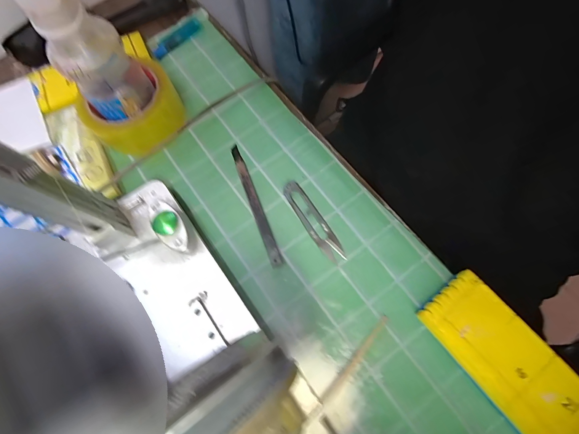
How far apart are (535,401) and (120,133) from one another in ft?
1.510

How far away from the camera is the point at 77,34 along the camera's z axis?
237 mm

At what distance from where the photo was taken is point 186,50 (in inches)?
15.51

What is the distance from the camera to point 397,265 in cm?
30.7

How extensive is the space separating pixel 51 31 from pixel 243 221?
0.222m

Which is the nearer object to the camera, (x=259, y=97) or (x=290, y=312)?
(x=290, y=312)

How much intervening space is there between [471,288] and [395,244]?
0.079 meters

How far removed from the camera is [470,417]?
262 millimetres

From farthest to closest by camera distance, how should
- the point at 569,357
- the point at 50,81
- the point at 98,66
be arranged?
the point at 50,81 → the point at 569,357 → the point at 98,66

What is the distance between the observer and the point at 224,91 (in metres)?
0.379

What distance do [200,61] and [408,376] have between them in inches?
17.08

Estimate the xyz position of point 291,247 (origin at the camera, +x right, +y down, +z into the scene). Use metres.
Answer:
(0.002, 0.033, 0.314)

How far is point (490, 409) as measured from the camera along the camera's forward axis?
0.266 m

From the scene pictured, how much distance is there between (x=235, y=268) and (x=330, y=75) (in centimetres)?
31.2

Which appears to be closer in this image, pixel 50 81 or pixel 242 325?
pixel 242 325

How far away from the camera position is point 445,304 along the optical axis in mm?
268

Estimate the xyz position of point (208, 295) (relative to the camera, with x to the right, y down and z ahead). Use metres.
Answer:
(-0.078, 0.076, 0.283)

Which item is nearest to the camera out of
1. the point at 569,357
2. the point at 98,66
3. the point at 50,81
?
the point at 98,66

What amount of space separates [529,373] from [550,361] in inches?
0.99

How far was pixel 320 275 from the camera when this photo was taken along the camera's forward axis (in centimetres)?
30.6

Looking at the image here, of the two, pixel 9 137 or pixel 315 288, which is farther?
pixel 9 137

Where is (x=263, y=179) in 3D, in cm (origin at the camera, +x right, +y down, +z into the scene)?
(-3.0, -4.3, 33.9)

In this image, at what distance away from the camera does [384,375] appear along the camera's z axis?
0.275 m
